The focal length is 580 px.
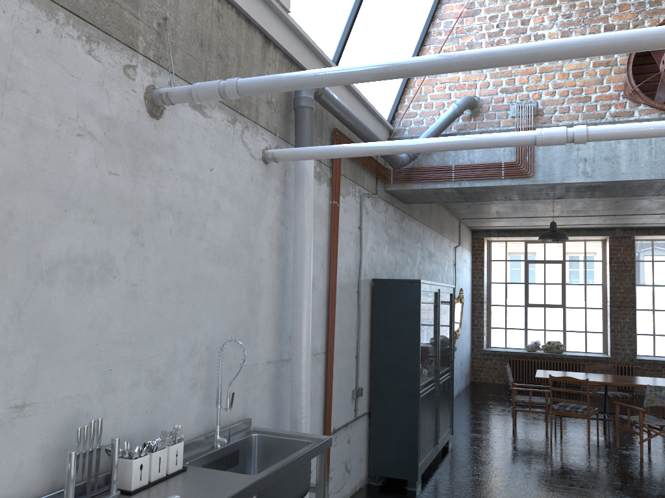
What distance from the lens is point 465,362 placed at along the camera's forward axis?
45.4ft

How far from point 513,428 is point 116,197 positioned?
8.32 m

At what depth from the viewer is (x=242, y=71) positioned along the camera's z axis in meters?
3.95

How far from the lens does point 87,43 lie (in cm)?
263

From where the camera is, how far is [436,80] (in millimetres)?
7217

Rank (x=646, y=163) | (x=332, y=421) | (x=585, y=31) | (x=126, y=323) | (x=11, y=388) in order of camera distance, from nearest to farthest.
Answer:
(x=11, y=388) → (x=126, y=323) → (x=332, y=421) → (x=646, y=163) → (x=585, y=31)

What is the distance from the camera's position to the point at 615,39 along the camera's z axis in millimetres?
2240

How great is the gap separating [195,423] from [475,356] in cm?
1228

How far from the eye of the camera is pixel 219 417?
11.4 feet

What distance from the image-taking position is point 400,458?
20.8ft

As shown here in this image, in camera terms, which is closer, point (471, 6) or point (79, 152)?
point (79, 152)

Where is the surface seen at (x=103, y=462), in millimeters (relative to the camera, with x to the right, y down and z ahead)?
(-1008, 939, 2535)

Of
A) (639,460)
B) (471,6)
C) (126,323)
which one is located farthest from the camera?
(639,460)

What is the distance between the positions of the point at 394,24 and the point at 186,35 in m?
3.70

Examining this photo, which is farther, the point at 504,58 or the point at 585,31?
the point at 585,31

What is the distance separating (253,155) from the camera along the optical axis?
4.09m

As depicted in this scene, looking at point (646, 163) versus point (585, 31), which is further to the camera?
point (585, 31)

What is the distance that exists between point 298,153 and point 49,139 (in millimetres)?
1956

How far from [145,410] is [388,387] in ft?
12.7

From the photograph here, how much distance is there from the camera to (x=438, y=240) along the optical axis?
10565 mm

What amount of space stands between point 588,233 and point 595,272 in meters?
1.25

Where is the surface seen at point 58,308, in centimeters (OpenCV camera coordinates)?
(-118, 26, 248)

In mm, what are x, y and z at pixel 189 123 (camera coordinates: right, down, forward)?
(-838, -735, 3369)
